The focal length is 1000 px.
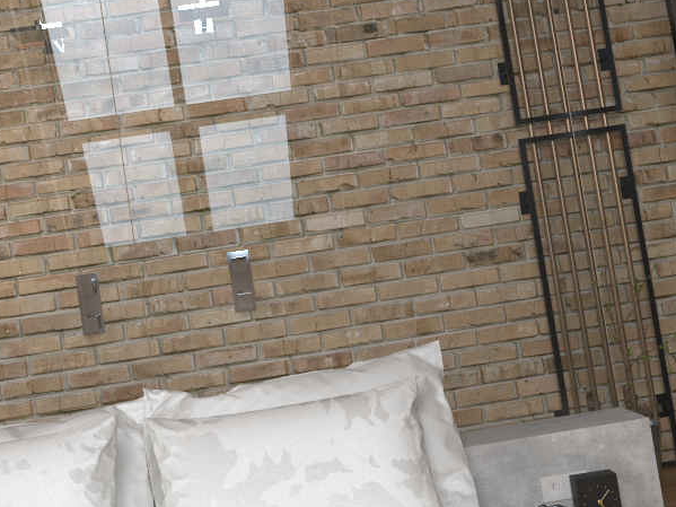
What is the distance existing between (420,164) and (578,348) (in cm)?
75

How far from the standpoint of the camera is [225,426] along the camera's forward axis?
2564mm

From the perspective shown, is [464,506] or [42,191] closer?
[464,506]

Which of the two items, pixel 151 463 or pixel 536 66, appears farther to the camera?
pixel 536 66

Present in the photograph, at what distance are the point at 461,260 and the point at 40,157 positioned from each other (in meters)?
1.34

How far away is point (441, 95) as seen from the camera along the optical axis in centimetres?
315

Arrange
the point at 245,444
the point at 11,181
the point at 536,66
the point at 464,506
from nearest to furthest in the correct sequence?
the point at 245,444
the point at 464,506
the point at 11,181
the point at 536,66

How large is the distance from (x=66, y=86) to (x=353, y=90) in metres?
0.89

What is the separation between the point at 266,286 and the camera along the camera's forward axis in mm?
3079

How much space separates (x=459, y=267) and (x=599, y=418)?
60 cm

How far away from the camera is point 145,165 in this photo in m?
3.03

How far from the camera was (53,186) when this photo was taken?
3.00 metres

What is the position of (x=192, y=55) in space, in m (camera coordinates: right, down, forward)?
(-0.45, -0.61, 3.05)

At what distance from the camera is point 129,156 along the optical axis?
119 inches

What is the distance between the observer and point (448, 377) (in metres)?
3.15

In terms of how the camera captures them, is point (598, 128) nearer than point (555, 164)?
No

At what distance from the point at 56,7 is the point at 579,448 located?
6.70 ft

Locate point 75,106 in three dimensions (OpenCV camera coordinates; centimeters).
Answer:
(-81, -45, 301)

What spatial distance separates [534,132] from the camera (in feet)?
10.4

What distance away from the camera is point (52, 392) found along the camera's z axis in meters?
3.00

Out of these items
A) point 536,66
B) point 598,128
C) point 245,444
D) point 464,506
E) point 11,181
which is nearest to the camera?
point 245,444

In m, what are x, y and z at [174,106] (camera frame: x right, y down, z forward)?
(-0.50, -0.45, 3.05)

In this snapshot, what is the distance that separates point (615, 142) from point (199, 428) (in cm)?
242
